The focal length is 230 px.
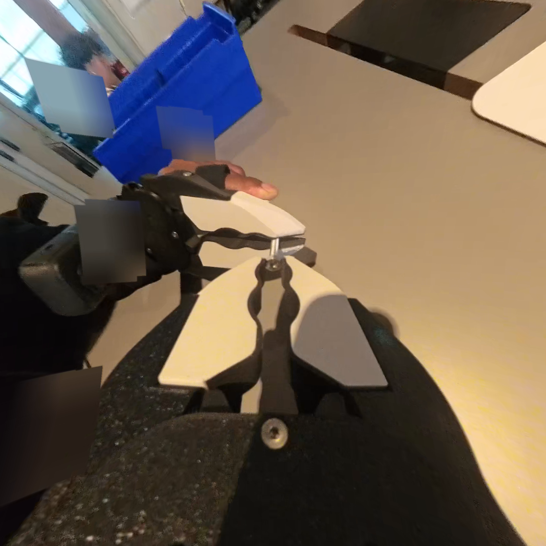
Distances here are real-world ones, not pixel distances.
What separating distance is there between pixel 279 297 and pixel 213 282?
0.137 m

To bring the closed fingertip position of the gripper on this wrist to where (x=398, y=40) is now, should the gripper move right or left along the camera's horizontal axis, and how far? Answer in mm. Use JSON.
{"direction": "right", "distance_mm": 164}

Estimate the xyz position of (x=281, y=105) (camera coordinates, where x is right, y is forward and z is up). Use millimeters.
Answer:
(14, 359, 263)

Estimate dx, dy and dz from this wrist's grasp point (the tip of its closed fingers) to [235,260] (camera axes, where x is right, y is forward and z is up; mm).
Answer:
(-30, 45, 0)

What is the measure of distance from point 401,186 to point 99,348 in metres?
0.427

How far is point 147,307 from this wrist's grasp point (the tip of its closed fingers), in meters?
0.247

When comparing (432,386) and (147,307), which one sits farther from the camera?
(147,307)

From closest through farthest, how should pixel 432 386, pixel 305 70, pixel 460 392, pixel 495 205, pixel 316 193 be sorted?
pixel 432 386
pixel 460 392
pixel 495 205
pixel 316 193
pixel 305 70

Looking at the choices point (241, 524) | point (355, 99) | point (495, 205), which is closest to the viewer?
point (241, 524)

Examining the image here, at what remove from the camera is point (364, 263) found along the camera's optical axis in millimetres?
205

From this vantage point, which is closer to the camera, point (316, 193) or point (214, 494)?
point (214, 494)

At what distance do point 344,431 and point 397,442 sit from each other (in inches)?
0.42

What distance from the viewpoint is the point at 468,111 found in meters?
0.217

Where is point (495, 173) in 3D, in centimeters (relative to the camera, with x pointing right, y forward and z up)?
(18.1, 18.6, 8.1)

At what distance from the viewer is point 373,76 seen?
293 millimetres

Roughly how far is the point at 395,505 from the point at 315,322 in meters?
0.047

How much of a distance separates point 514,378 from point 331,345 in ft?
0.484

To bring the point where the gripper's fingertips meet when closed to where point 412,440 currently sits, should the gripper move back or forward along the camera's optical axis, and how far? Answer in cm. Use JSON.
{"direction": "back", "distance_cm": 9.2}

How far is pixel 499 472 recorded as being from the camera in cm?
12.6

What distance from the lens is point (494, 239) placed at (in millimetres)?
169

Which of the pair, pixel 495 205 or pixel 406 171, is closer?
pixel 495 205

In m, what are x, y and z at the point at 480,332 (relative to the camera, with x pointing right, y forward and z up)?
(0.138, 0.152, -0.039)

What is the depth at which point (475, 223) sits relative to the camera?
179 millimetres

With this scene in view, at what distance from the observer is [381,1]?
0.350 m

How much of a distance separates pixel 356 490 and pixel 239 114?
0.474 m

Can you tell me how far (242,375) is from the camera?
70 mm

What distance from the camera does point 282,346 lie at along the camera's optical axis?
0.681 ft
